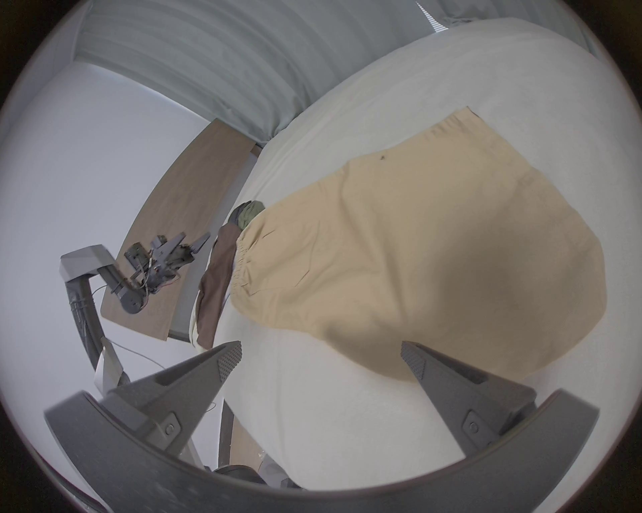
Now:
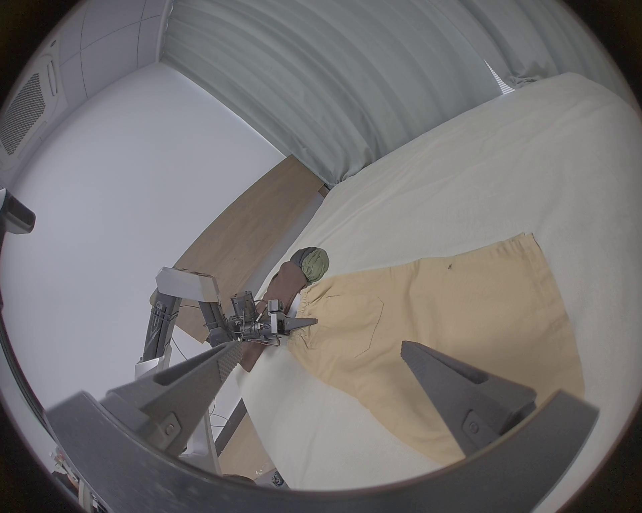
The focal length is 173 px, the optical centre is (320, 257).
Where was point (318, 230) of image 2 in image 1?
[252, 186]
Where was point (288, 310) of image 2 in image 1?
[232, 268]
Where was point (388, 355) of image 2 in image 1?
[331, 269]
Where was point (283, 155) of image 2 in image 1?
[207, 121]
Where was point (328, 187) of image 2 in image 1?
[260, 146]
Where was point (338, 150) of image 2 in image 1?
[265, 104]
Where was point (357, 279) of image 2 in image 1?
[286, 204]
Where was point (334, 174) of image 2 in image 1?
[265, 131]
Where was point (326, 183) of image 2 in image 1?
[258, 141]
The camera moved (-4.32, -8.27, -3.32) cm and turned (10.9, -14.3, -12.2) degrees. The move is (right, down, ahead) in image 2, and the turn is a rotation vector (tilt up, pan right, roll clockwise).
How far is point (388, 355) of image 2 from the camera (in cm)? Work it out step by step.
Match in image 1: (331, 269)
Lens distortion: too large to triangulate
Depth ~ 21.6 cm
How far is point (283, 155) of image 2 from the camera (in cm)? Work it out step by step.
Match in image 1: (207, 121)
Lens distortion: too large to triangulate
Depth ~ 136.6 cm
